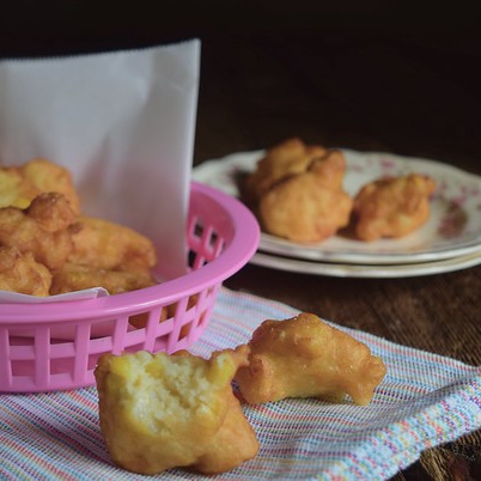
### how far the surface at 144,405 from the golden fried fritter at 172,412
That's roughly 0.9cm.

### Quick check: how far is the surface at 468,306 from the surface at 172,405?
Somewhere around 19.5cm.

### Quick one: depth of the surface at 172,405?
I'd say 41.6cm.

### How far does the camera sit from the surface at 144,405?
Maybe 41.5cm.

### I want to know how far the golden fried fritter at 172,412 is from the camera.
Maybe 41.5cm.

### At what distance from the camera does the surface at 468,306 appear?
Roughly 55.6cm from the viewpoint.

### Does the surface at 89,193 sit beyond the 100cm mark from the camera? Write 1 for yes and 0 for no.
0

